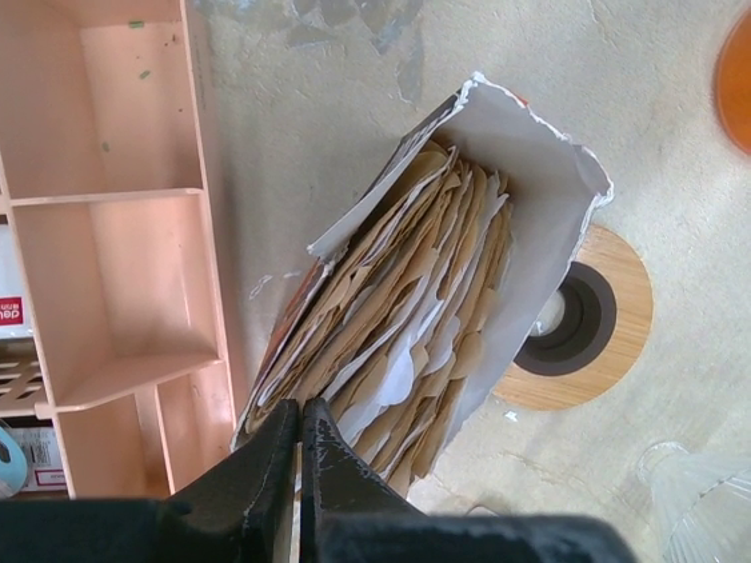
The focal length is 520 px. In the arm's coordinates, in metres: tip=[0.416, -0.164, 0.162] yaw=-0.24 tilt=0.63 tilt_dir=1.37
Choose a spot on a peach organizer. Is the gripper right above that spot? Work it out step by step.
Peach organizer: pixel (82, 100)
Going straight down, the gripper lands at: (320, 318)
Offset right in the picture ≈ -0.113 m
Offset up in the picture ≈ 0.109 m
Picture right, in the arm's axes = (cos(yaw), sin(yaw)) = (cos(-0.24), sin(-0.24)) = (0.971, -0.238)
Picture up, in the arm's axes = (-sin(yaw), cos(yaw)) = (0.238, 0.971)
Move = offset right * picture right + offset up * picture up = -0.113 * (0.971, -0.238) + 0.109 * (0.238, 0.971) = (-0.084, 0.133) m
New position = tip + move = (0.416, -0.164) + (-0.084, 0.133) = (0.332, -0.031) m
Length of the move = sqrt((-0.084)^2 + 0.133^2) = 0.157 m
Lined up (within 0.02 m)? 0.157 >= 0.02, so no
